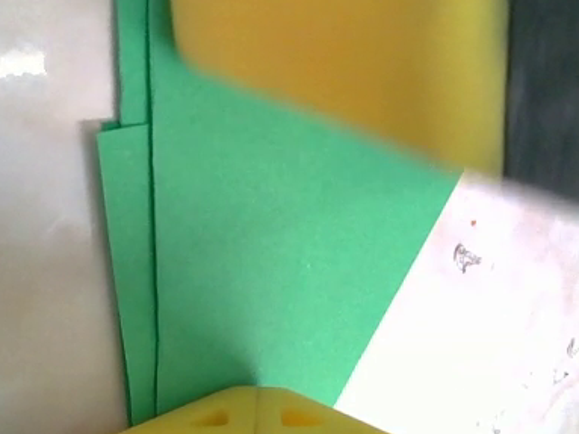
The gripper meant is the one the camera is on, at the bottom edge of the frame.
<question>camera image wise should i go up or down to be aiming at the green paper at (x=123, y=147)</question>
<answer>Up</answer>
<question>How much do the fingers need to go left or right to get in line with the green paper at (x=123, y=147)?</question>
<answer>Left 1.6 cm</answer>
